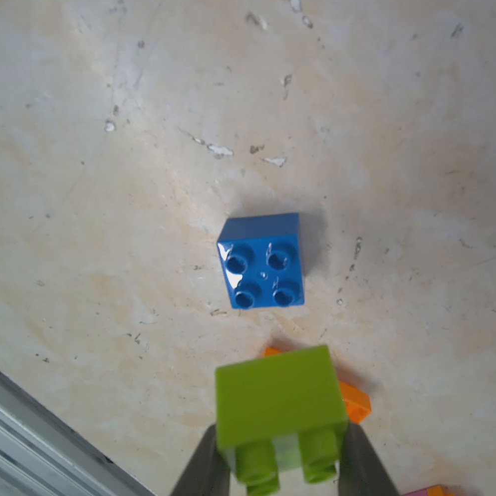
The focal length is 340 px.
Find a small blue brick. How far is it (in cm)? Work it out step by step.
Pixel: (258, 243)
Edge pixels: (221, 264), (300, 259)
Apparent size = sqrt((300 - 221)**2 + (264 - 259)**2) = 79 px
True size ~ 3.1 cm
Depth = focal length * true size / apparent size = 340 * 3.1 / 79 = 13.3 cm
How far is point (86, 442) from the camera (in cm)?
24.7
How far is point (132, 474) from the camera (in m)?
0.252
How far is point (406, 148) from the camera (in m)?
0.127
